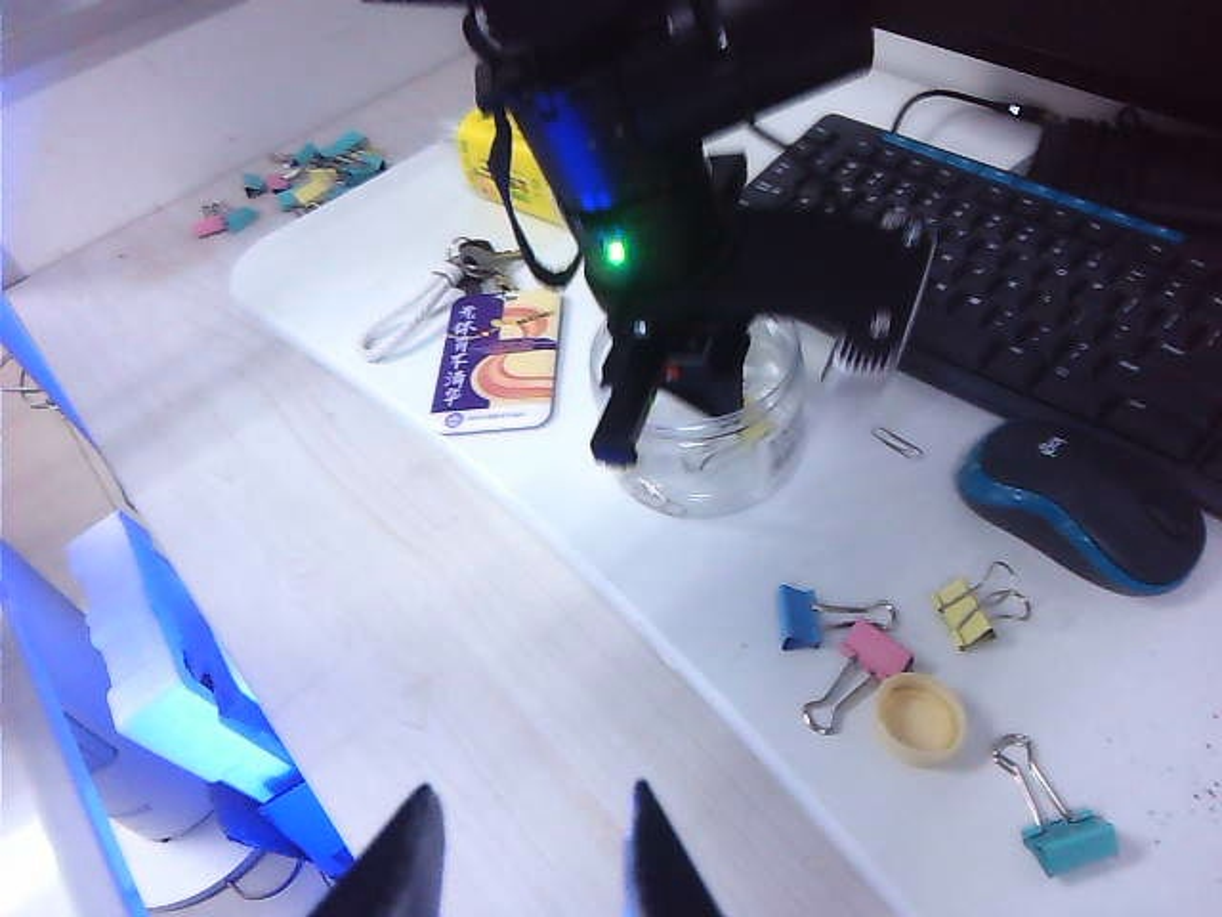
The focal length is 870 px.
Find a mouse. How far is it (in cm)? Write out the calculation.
Location: (1089, 501)
Edge pixels: (1052, 559), (1119, 445)
Size in pixels = √((1119 − 1052)² + (559 − 445)²) = 132 px
Actual size ≈ 5.5 cm
Distance from the camera = focal length × actual size / size in pixels = 870 × 5.5 / 132 = 36.2 cm
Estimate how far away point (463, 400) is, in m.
0.486
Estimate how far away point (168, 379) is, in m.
0.631
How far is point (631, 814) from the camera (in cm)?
38.8
